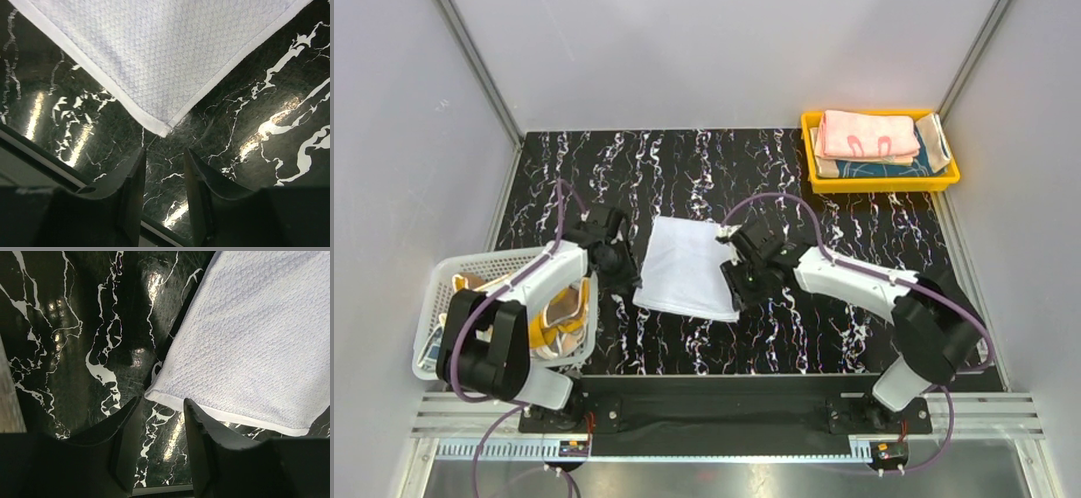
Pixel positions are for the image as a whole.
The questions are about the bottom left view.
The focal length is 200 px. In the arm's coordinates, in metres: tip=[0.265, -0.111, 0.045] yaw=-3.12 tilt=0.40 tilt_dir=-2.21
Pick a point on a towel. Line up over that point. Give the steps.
Towel: pixel (257, 343)
Going straight down, the gripper lands at: (153, 377)
Offset right in the picture ≈ 0.095 m
Offset up in the picture ≈ 0.026 m
Picture right, in the arm's axes = (cos(yaw), sin(yaw)) = (cos(-3.12), sin(-3.12)) = (-1.000, -0.022)
Picture up, in the arm's axes = (-sin(yaw), cos(yaw)) = (0.022, -1.000)
Move = offset right * picture right + offset up * picture up = 0.095 * (-1.000, -0.022) + 0.026 * (0.022, -1.000) = (-0.094, -0.028) m
New position = tip + move = (0.265, -0.111) + (-0.094, -0.028) = (0.171, -0.139) m
Distance to move = sqrt((-0.094)^2 + (-0.028)^2) = 0.098 m
Lined up before the move (within 0.02 m)? 0.098 >= 0.02, so no
